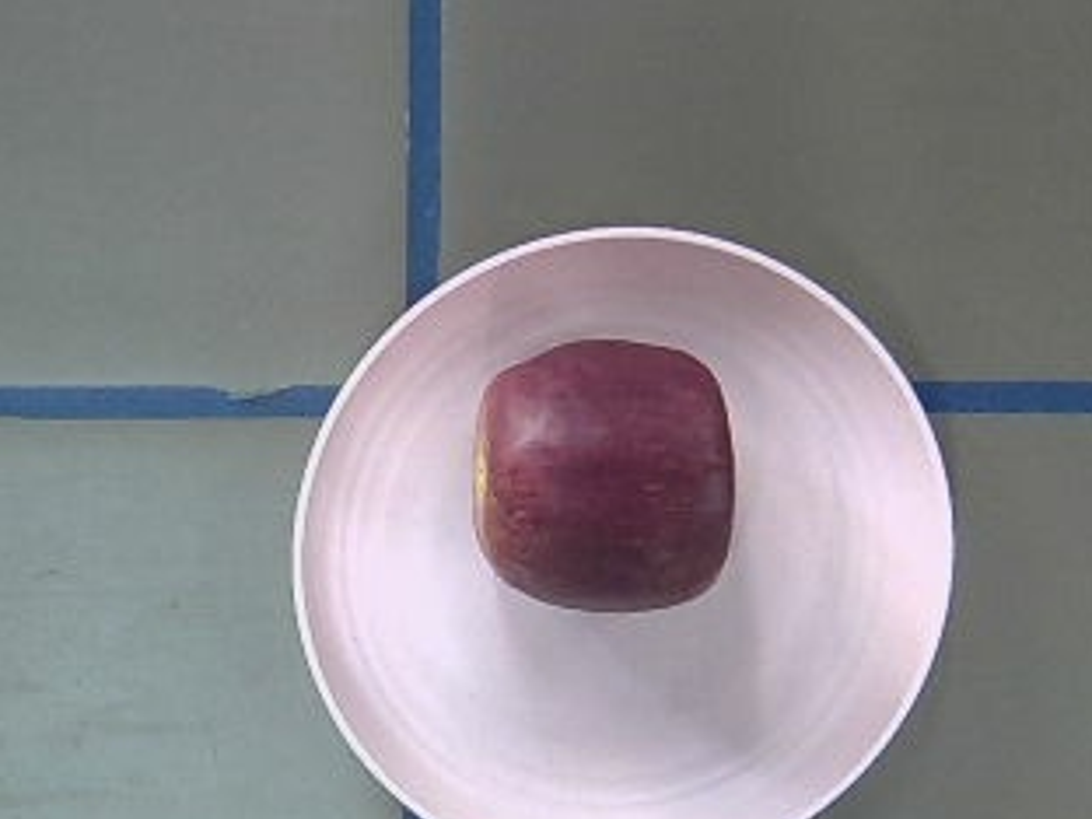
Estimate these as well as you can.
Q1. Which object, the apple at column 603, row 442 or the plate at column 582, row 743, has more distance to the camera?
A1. the plate

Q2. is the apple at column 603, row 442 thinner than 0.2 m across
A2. yep

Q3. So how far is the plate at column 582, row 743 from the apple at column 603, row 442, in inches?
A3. 4.9 in

